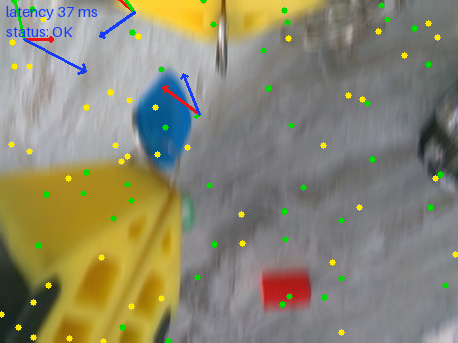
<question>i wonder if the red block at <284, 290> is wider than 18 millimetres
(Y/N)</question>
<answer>Y.</answer>
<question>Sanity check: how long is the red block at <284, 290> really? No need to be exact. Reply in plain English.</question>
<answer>Best guess, 62 millimetres.</answer>
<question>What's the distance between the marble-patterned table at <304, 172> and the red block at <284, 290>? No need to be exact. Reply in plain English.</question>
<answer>About 178 millimetres.</answer>
